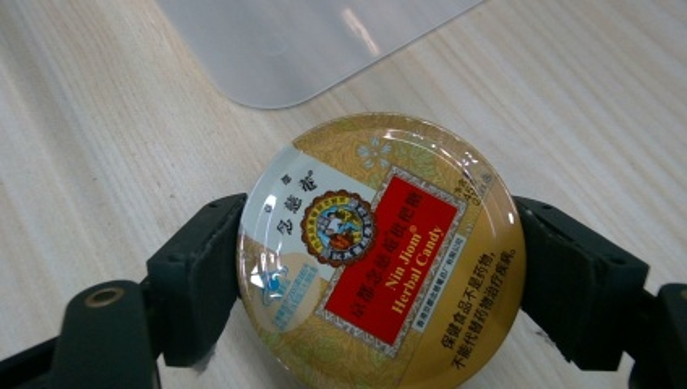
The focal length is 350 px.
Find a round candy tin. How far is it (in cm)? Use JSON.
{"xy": [383, 245], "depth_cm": 7.5}
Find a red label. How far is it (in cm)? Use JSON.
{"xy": [373, 295], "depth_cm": 7.4}
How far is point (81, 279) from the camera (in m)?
0.115
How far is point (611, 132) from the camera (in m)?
0.132
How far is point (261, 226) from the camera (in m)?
0.075
